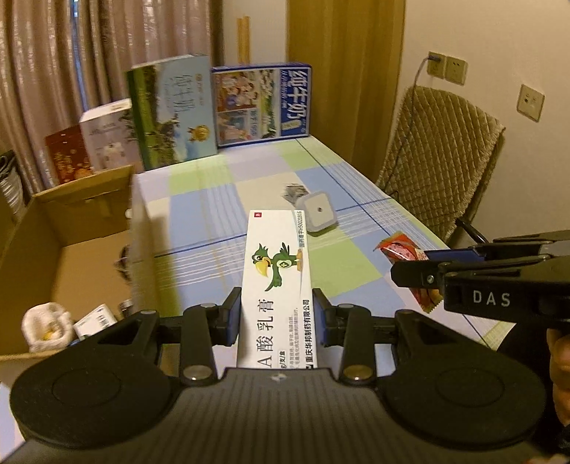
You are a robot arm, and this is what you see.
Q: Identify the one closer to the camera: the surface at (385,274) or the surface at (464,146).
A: surface at (385,274)
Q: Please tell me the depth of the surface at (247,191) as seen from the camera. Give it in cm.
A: 57.7
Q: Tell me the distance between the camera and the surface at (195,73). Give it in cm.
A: 54.4
